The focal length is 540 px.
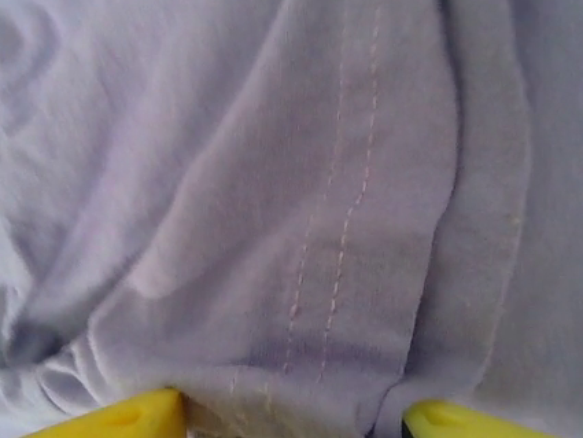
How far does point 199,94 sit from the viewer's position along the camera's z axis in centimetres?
11.7

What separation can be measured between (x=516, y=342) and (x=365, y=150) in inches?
1.88

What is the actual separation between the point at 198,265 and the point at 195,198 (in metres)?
0.014

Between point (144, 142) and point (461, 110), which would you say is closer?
point (461, 110)

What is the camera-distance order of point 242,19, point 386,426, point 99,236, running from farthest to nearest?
point 99,236
point 242,19
point 386,426

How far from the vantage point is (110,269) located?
0.136 meters

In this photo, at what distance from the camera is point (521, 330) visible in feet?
0.343

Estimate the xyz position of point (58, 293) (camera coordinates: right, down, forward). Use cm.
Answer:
(-6.3, 2.0, 14.3)

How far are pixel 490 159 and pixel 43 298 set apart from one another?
0.389ft

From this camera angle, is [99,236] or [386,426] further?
[99,236]

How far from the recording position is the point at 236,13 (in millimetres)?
109

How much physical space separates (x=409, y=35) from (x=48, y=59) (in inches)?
3.55

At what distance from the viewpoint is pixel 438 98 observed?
0.094 meters

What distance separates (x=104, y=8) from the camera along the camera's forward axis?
0.398ft

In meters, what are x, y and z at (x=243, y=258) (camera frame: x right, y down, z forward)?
(-0.010, 0.008, 0.110)

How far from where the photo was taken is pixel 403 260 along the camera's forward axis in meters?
0.098

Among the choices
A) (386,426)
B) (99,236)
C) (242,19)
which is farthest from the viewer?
(99,236)

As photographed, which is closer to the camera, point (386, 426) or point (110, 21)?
point (386, 426)

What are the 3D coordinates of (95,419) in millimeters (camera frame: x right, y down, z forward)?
(-29, 29, 78)

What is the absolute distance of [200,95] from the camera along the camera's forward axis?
0.118m

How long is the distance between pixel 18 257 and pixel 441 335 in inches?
4.33

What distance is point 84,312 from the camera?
0.468ft

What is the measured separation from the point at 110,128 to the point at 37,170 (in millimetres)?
26
